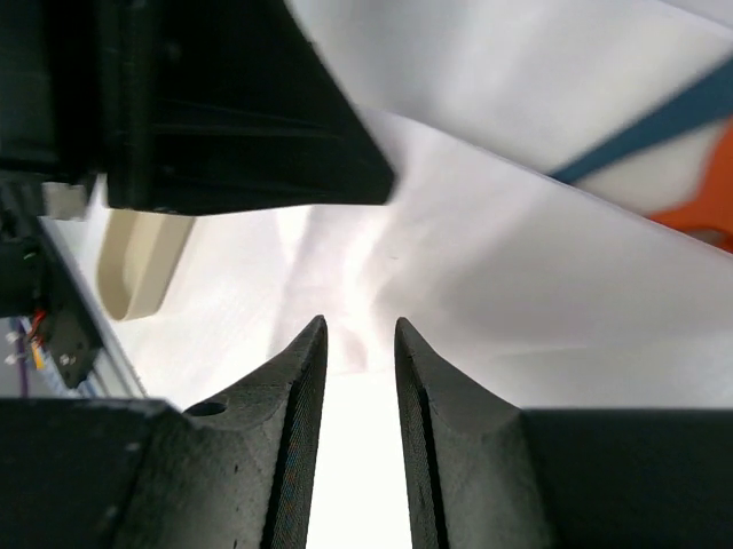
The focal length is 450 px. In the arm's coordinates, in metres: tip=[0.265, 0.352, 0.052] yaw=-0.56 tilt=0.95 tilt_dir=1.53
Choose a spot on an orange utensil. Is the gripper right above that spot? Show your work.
Orange utensil: pixel (706, 214)
Going straight down, the gripper lands at: (413, 312)
Gap right in the image ≈ 0.092 m
Gap up in the image ≈ 0.038 m
Image right, in the arm's axes = (cos(yaw), sin(yaw)) = (cos(-0.56), sin(-0.56)) = (0.847, -0.531)
Image up, in the arm's axes = (-sin(yaw), cos(yaw)) = (0.531, 0.847)
Move = gap right × image right + gap up × image up = 0.092 × (0.847, -0.531) + 0.038 × (0.531, 0.847) = (0.098, -0.017) m
Target = tip + move = (0.265, 0.352) + (0.098, -0.017) = (0.363, 0.335) m
Length of the move = √(0.098² + (-0.017)²) = 0.099 m
Lined up (within 0.02 m)? 0.099 ≥ 0.02, so no
